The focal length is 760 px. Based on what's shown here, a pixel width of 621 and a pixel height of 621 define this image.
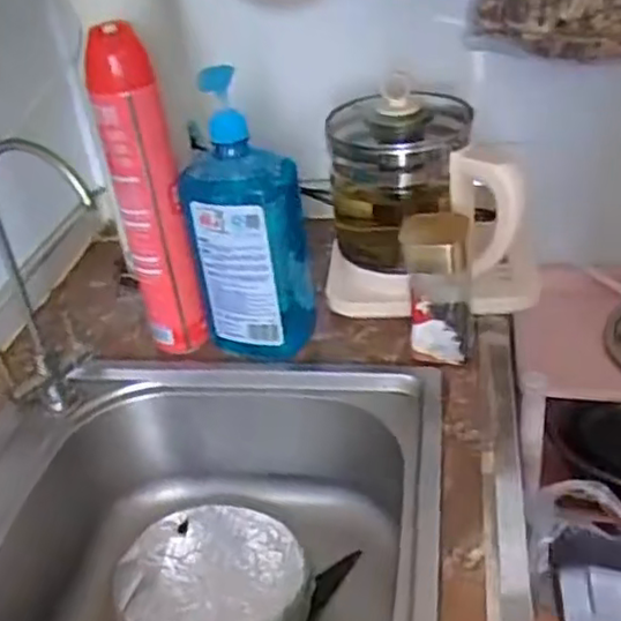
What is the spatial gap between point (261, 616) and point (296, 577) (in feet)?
0.171

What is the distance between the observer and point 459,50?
109.1 centimetres

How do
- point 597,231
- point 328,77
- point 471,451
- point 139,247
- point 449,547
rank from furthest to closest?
point 328,77 → point 597,231 → point 139,247 → point 471,451 → point 449,547

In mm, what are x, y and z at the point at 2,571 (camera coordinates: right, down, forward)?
(-314, 266, 791)

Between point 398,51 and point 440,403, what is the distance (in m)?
0.629

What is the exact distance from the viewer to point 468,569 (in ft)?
1.835

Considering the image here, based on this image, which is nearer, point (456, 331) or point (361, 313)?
point (456, 331)

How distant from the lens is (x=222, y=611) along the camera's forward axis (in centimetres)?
68.0

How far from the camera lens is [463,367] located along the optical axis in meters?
0.749

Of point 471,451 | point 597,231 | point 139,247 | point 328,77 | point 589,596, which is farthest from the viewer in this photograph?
point 328,77

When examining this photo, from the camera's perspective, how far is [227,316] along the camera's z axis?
77.2cm

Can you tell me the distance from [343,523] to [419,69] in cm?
71.2

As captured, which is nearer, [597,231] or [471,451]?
[471,451]

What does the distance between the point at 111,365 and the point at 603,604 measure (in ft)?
2.027

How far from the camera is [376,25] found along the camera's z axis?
1.061 m

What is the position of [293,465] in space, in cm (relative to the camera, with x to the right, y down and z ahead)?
(-1.8, 16.3, 80.8)

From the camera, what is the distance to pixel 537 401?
0.845 m

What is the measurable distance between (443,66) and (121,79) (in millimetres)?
621

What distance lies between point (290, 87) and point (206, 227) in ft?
2.127

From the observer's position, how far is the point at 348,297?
2.667 feet

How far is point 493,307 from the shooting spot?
2.609 ft

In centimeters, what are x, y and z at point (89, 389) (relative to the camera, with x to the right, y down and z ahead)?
(-22.7, 8.1, 78.7)

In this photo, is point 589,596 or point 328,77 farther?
point 328,77
